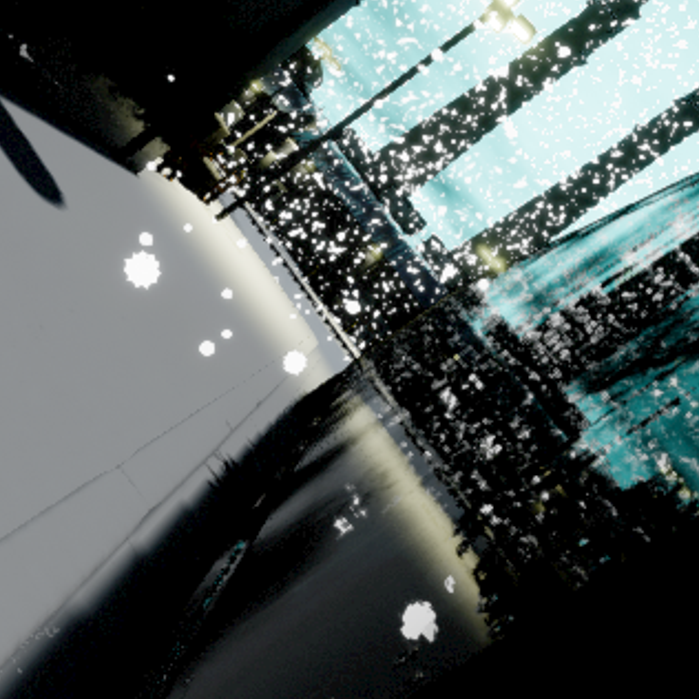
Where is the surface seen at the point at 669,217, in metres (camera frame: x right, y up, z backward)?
(1.35, 0.60, -3.34)

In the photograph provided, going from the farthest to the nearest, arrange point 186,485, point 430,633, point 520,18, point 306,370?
point 520,18 → point 306,370 → point 186,485 → point 430,633

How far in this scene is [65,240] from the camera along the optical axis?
603 cm

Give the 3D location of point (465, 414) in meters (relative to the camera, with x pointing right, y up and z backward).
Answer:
(0.31, -0.17, -2.13)

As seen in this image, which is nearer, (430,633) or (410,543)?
(430,633)

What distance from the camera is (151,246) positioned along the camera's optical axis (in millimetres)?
9349

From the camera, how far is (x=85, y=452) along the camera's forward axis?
405 cm

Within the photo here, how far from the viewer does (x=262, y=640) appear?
1.37 meters

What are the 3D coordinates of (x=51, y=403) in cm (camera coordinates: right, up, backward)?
(-174, -32, -398)

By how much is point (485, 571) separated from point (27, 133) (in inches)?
297

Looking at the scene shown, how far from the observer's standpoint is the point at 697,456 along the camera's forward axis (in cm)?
97

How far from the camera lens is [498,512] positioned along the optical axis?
1.22m

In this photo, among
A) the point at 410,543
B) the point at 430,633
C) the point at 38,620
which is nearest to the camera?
the point at 430,633

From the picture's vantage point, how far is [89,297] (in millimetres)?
5717

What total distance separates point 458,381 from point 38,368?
8.49ft

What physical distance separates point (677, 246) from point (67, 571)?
2.75m

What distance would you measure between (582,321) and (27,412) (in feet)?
9.31

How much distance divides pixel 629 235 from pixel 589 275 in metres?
0.60

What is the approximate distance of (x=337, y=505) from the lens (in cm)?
209

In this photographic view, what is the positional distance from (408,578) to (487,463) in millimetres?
393

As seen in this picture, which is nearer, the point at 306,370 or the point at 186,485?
the point at 186,485

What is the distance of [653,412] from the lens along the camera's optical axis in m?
1.20
